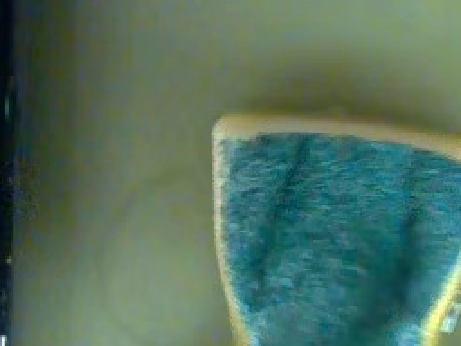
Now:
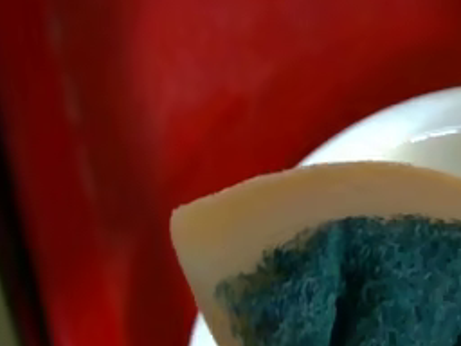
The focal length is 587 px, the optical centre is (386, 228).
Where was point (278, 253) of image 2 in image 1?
moved
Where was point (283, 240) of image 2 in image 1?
moved
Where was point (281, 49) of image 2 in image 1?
out of view
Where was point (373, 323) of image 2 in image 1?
moved
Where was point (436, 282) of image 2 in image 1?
moved
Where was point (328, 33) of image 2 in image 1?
out of view
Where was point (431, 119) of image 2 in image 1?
out of view
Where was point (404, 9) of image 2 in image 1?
out of view
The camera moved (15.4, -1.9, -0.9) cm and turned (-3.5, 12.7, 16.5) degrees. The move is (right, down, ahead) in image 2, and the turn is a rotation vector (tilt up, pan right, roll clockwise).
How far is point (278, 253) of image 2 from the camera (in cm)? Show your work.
Same point in image 1: it moved, so can't triangulate
Estimated depth ≈ 9.1 cm
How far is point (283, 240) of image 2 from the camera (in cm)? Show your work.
Same point in image 1: it moved, so can't triangulate
Estimated depth ≈ 9.2 cm
